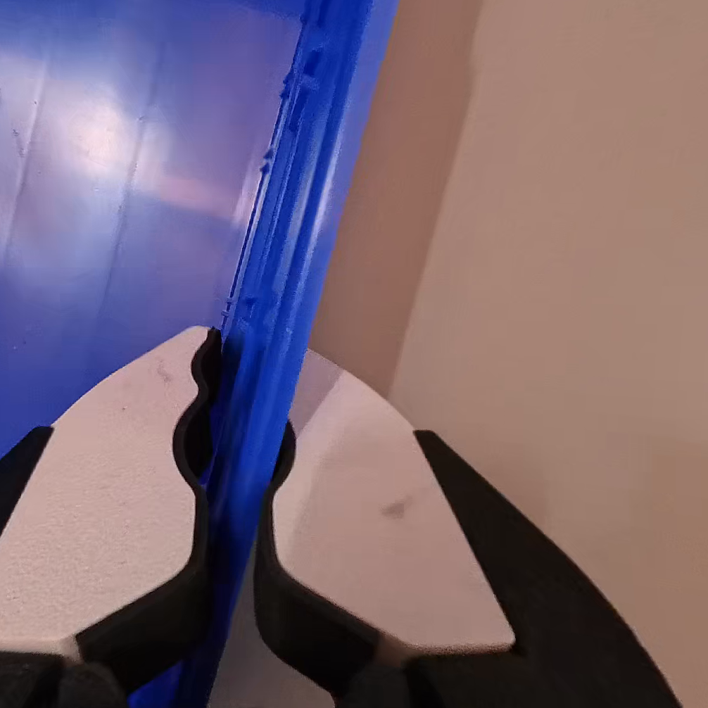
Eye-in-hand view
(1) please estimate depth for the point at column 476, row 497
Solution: 3.5 inches.
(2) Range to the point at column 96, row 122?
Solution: 6.5 inches.
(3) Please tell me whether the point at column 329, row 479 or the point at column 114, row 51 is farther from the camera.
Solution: The point at column 114, row 51.
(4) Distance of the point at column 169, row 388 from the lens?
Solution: 3.9 inches.
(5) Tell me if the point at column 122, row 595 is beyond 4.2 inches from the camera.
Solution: Nope.
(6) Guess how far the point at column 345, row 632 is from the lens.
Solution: 2.6 inches.
